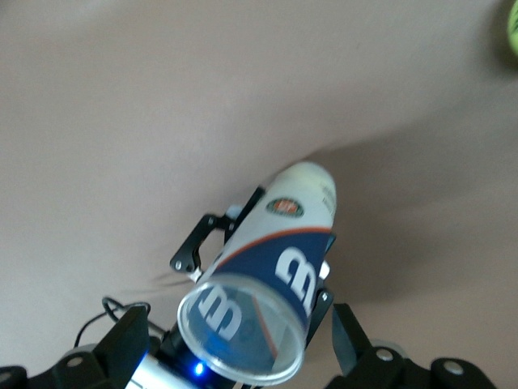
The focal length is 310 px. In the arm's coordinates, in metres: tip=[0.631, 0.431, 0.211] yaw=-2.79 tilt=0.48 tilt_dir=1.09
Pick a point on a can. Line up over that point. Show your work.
Can: at (279, 251)
Spot straight below the gripper: (244, 303)
Gap right in the picture ≈ 0.013 m
Gap up in the picture ≈ 0.022 m
Picture right, in the arm's axes = (cos(yaw), sin(yaw)) = (cos(-2.79), sin(-2.79)) = (-0.939, -0.344)
Picture up, in the arm's axes = (-sin(yaw), cos(yaw)) = (0.344, -0.939)
Move = gap right × picture right + gap up × picture up = 0.013 × (-0.939, -0.344) + 0.022 × (0.344, -0.939) = (-0.005, -0.025) m
New position = tip + move = (0.631, 0.431) + (-0.005, -0.025) = (0.626, 0.406) m
Length of the move = √((-0.005)² + (-0.025)²) = 0.025 m
Lined up already (within 0.02 m)? 0.025 ≥ 0.02, so no
